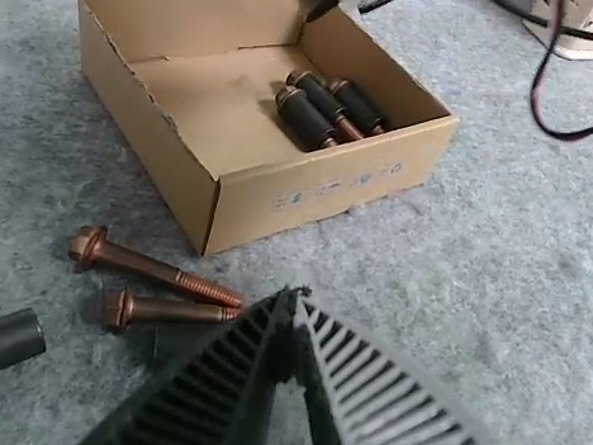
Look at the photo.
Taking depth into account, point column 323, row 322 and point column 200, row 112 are 0.245 meters apart.
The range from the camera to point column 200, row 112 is 0.335 meters.
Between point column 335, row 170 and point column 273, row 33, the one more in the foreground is point column 335, row 170.
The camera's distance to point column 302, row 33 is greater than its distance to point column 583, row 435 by 0.149 meters.
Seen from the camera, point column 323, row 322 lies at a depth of 0.113 meters.
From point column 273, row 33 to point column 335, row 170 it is 0.161 meters.
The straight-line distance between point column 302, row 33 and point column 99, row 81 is 0.152 meters.
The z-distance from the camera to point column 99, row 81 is 0.313 meters.
